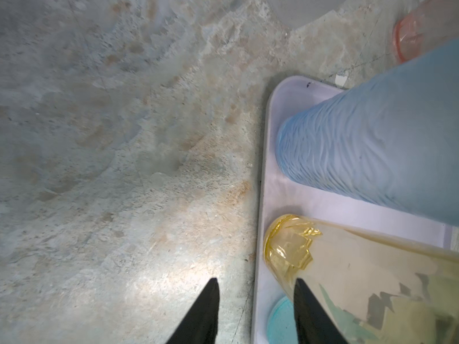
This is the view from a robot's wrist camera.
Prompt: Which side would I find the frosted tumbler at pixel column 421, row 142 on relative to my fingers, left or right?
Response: right

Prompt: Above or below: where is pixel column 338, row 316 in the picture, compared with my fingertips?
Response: below

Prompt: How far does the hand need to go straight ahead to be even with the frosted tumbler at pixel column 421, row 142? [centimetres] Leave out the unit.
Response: 1.0

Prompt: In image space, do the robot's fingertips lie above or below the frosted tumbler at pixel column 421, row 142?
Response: below

